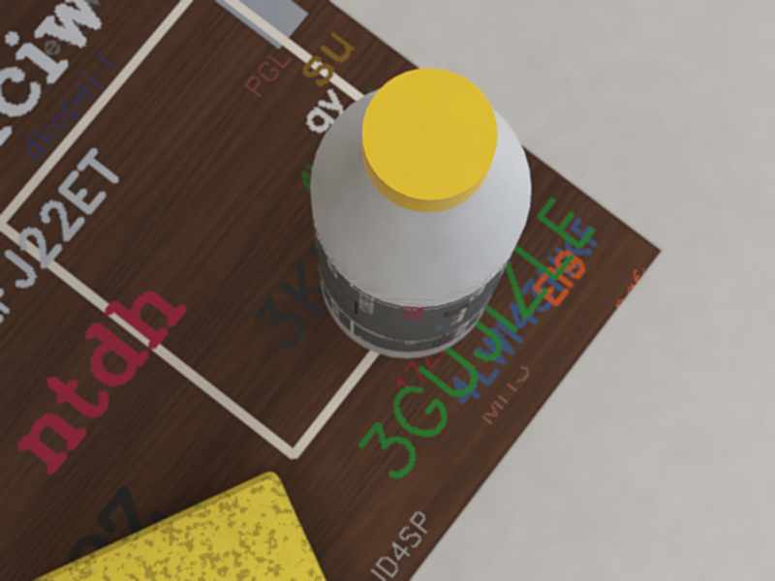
is the spot at pixel (x=564, y=389) nearer to camera compared to the bottle near (x=417, y=212)
No
is the spot at pixel (x=535, y=217) nearer to camera compared to the spot at pixel (x=604, y=107)
Yes
is the spot at pixel (x=435, y=38) nearer to camera compared to the spot at pixel (x=394, y=129)
No
is the spot at pixel (x=337, y=301) nearer to camera compared to the spot at pixel (x=387, y=89)
No
What is the true 3D distance from the bottle near (x=417, y=212) to the spot at pixel (x=604, y=107)? Roughly is fine.
About 109 centimetres
